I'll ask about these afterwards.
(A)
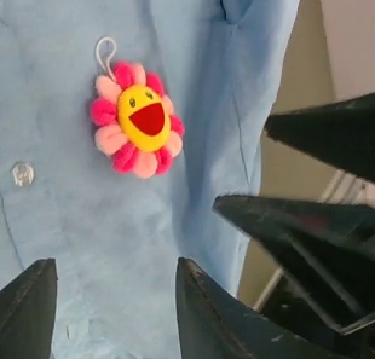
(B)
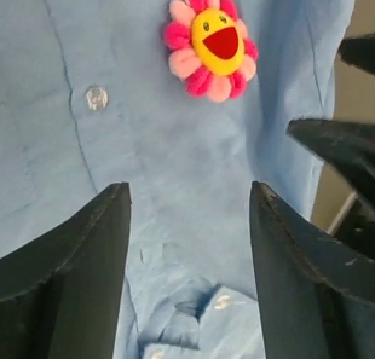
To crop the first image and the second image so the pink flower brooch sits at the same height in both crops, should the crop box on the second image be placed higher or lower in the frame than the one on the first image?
Higher.
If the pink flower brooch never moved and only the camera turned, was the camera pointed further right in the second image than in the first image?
No.
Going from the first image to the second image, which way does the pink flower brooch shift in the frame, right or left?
Right.
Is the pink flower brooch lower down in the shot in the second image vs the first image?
No.
